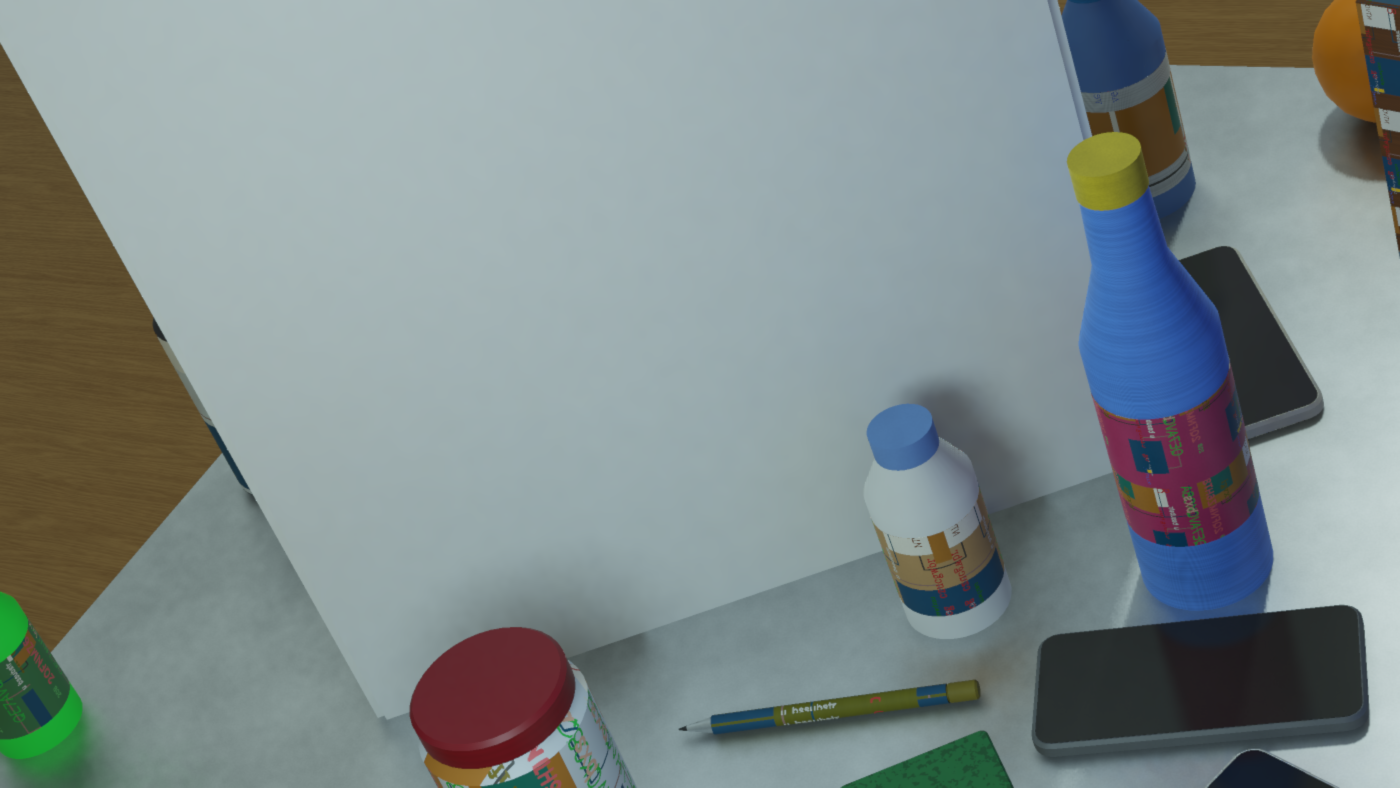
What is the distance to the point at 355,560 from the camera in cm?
116.6

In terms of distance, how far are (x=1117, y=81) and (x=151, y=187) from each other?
0.518 m

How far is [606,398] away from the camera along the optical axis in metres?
1.133

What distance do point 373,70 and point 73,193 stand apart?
2.577m

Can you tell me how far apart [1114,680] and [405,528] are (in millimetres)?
332

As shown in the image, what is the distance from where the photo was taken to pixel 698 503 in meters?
1.176

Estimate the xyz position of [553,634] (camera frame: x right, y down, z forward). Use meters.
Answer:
(-0.071, 0.117, 1.210)

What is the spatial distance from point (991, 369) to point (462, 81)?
29.0 cm

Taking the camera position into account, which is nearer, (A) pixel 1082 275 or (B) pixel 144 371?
(A) pixel 1082 275

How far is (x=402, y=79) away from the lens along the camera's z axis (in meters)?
1.025

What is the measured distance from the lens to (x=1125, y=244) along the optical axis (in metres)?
1.009

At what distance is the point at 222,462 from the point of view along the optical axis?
144.2 cm

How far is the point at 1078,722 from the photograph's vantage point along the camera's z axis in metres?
1.075

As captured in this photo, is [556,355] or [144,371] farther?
[144,371]

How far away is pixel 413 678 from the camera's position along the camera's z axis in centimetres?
121.3

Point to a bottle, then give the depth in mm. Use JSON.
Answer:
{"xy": [933, 526], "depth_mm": 1106}

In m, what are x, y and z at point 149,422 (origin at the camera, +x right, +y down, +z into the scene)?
(-0.657, 0.034, 2.973)

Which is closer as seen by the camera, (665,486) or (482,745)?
(482,745)
